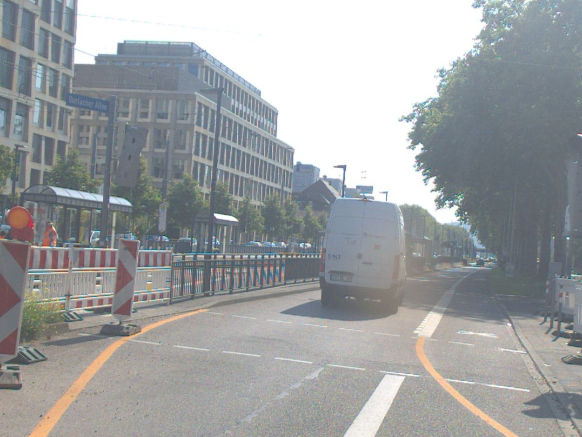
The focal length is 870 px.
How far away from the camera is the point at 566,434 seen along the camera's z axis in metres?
7.84

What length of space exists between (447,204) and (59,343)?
214 ft

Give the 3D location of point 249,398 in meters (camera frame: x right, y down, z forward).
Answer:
(-0.39, 1.63, 8.22)

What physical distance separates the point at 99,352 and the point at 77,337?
3.91 ft

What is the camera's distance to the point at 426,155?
44387 mm

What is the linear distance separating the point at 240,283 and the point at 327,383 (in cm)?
1271

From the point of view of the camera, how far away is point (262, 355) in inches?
443

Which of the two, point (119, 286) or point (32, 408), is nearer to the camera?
point (32, 408)

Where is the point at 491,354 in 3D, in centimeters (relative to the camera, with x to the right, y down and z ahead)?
(330, 213, 1428)

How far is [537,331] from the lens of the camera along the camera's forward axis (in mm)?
19310

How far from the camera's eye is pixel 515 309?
26.3 m

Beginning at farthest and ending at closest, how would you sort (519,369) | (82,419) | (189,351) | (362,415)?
(519,369)
(189,351)
(362,415)
(82,419)

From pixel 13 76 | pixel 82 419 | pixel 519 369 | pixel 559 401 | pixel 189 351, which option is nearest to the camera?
pixel 82 419

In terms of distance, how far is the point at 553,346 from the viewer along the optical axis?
52.5 ft

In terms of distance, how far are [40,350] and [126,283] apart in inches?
107

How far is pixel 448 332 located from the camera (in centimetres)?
1716

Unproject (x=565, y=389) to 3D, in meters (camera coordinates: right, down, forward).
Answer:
(3.37, 2.00, 10.62)

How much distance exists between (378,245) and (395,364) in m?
9.33

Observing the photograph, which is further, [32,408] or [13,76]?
[13,76]

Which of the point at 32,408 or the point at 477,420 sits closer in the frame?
the point at 32,408

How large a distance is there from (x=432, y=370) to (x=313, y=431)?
4.41 m

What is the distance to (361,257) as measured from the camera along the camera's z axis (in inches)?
818

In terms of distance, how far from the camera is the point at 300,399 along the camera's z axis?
334 inches
